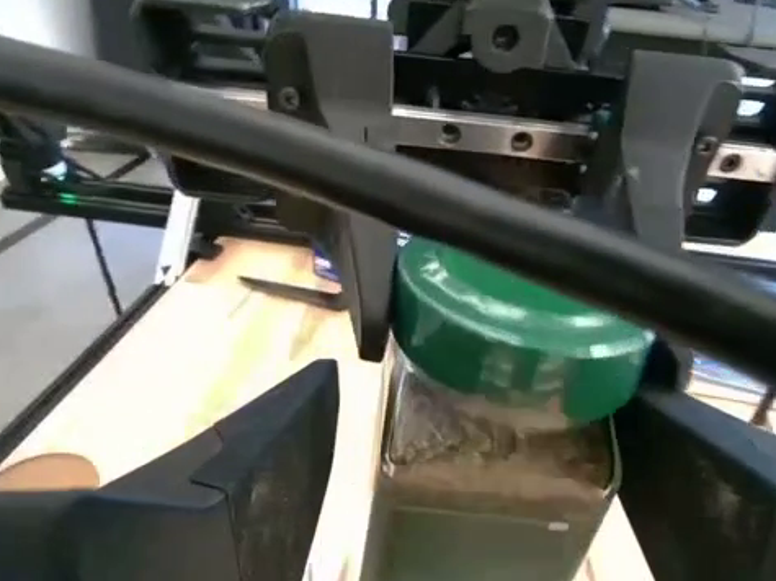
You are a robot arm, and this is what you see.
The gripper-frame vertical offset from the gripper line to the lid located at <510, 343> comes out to 23 mm up.
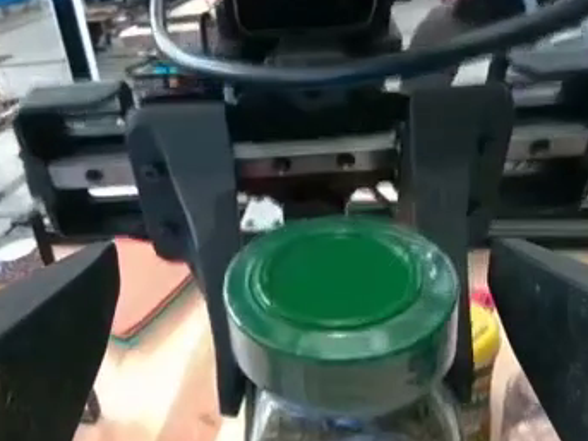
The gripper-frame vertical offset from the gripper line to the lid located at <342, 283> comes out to 1 mm down.
